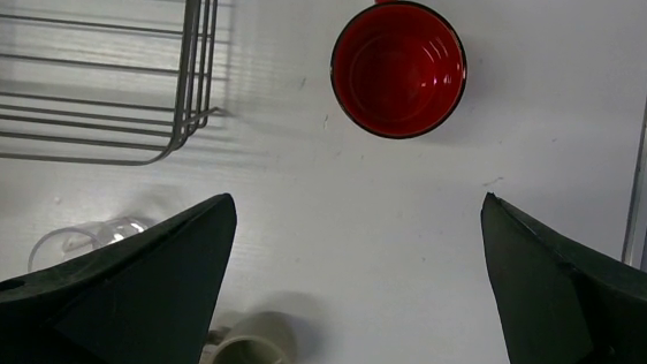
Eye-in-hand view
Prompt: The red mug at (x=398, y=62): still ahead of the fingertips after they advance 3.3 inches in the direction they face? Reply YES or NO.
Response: YES

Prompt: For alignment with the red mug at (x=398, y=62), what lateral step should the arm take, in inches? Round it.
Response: right by 1

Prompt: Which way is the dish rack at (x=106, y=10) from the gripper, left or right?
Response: left

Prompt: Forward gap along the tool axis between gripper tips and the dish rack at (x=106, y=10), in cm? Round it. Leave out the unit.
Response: 24

